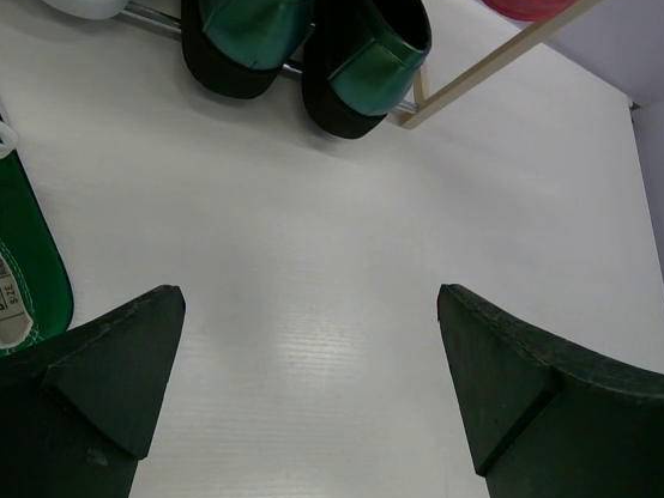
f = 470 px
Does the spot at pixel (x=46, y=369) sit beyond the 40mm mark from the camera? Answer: Yes
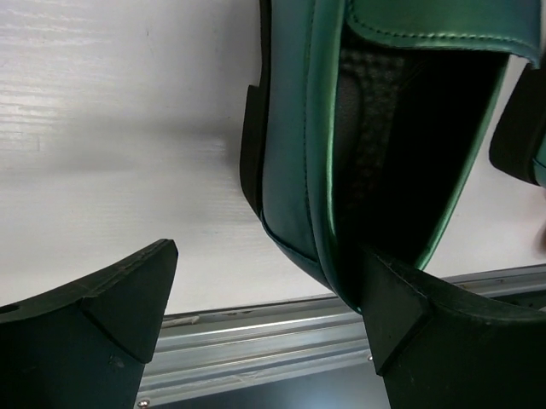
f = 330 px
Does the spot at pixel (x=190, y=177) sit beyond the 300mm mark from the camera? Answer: No
